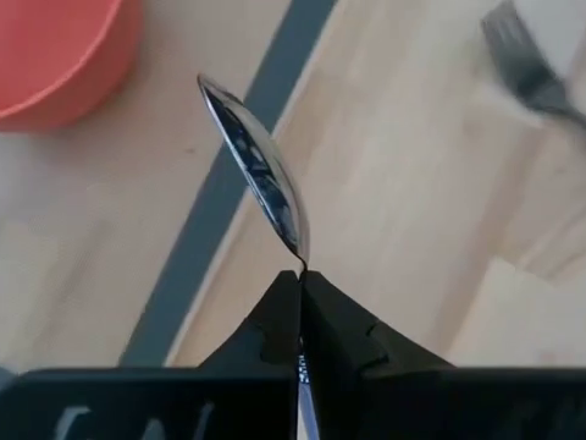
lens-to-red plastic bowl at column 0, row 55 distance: 23.2cm
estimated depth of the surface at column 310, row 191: 23.6cm
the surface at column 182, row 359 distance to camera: 22.7cm
